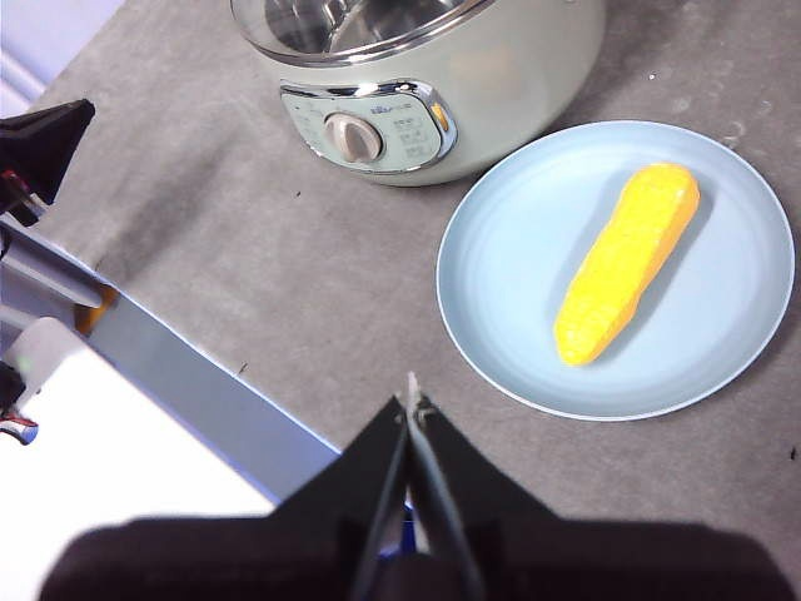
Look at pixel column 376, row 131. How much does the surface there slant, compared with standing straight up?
~7 deg
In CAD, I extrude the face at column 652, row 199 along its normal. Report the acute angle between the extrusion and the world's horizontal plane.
~83 deg
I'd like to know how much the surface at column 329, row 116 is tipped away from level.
~73 deg
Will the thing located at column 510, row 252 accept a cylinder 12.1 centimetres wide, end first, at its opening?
yes
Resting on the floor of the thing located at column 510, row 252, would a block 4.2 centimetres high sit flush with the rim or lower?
no
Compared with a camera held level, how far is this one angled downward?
~56 deg
